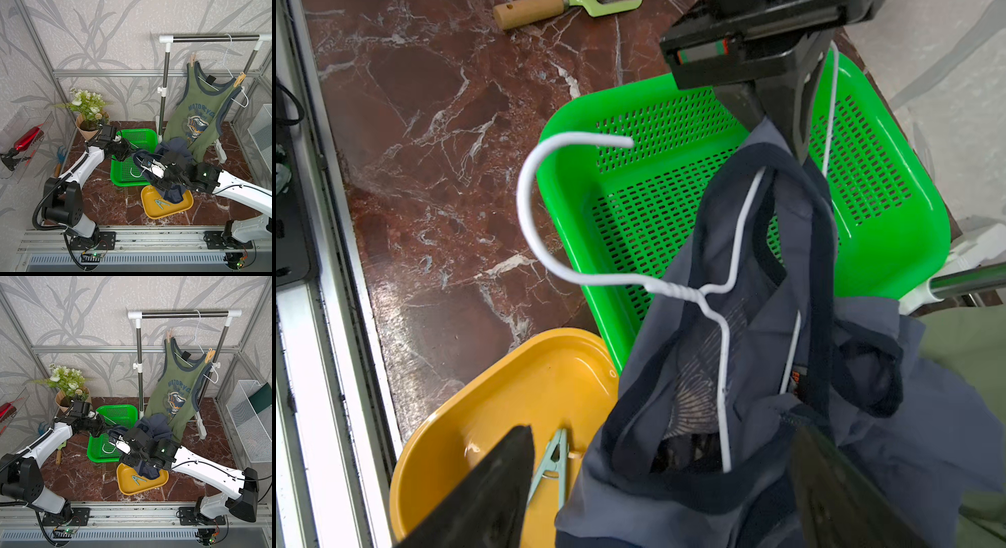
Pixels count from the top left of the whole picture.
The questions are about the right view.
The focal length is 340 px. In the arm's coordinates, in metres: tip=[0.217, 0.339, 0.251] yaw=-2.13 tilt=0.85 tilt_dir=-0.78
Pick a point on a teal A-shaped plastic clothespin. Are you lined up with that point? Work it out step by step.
Teal A-shaped plastic clothespin: pixel (553, 460)
Spot straight below the gripper: (612, 408)
Error right in the picture ≈ -0.034 m
Error up in the picture ≈ -0.044 m
Picture right, in the arm's axes = (cos(yaw), sin(yaw)) = (cos(-2.13), sin(-2.13)) = (-0.531, -0.848)
Picture up, in the arm's axes = (-sin(yaw), cos(yaw)) = (0.848, -0.531)
Move = error right × picture right + error up × picture up = -0.034 × (-0.531, -0.848) + (-0.044) × (0.848, -0.531) = (-0.019, 0.052) m
New position = tip + move = (0.217, 0.339) + (-0.019, 0.052) = (0.198, 0.391) m
Distance to move = √((-0.019)² + 0.052²) = 0.055 m
Lined up (within 0.02 m)? 0.055 ≥ 0.02, so no
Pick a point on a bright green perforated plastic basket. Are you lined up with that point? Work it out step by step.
Bright green perforated plastic basket: pixel (924, 233)
Spot straight below the gripper: (612, 408)
Error right in the picture ≈ 0.323 m
Error up in the picture ≈ 0.153 m
Picture right, in the arm's axes = (cos(yaw), sin(yaw)) = (cos(-2.13), sin(-2.13)) = (-0.531, -0.848)
Picture up, in the arm's axes = (-sin(yaw), cos(yaw)) = (0.848, -0.531)
Move = error right × picture right + error up × picture up = 0.323 × (-0.531, -0.848) + 0.153 × (0.848, -0.531) = (-0.042, -0.355) m
New position = tip + move = (0.217, 0.339) + (-0.042, -0.355) = (0.175, -0.016) m
Distance to move = √((-0.042)² + (-0.355)²) = 0.357 m
Lined up (within 0.02 m)? 0.357 ≥ 0.02, so no
